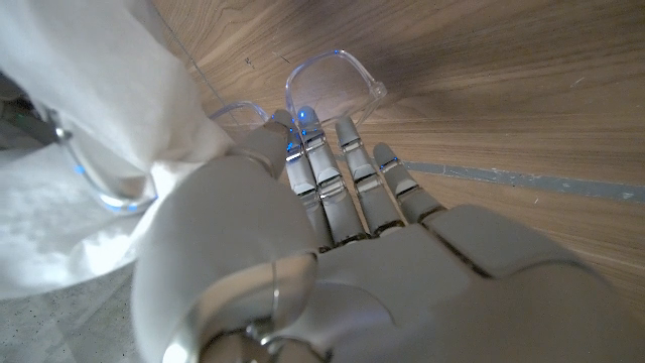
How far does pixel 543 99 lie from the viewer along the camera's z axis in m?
0.194

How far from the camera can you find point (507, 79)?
20.0cm

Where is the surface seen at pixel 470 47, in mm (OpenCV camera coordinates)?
(138, -116, 203)

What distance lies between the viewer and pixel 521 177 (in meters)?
0.250

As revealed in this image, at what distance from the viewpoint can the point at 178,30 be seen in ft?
1.761

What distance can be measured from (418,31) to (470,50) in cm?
5.0

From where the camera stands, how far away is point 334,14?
0.263 metres

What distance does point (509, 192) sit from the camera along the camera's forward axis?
0.270 metres

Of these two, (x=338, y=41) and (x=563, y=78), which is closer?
(x=563, y=78)

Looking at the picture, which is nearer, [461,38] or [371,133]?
[461,38]

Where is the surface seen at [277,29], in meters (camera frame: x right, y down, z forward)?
(-0.060, -0.217, 0.335)

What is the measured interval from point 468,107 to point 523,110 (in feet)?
0.147

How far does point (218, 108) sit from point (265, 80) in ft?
1.138

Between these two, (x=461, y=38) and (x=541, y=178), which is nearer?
(x=461, y=38)

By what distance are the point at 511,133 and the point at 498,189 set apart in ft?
0.252

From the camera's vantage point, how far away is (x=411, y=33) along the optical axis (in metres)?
0.225

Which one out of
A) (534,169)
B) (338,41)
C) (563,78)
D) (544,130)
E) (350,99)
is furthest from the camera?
(350,99)

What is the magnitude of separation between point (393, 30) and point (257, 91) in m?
0.335

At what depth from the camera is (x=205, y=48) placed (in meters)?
0.513

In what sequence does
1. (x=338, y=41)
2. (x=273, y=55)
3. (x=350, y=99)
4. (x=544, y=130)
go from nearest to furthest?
(x=544, y=130)
(x=338, y=41)
(x=350, y=99)
(x=273, y=55)

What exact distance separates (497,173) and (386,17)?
0.675 ft

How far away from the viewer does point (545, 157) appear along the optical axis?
22.2cm

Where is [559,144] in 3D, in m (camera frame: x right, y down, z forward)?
(0.224, -0.036, 0.207)
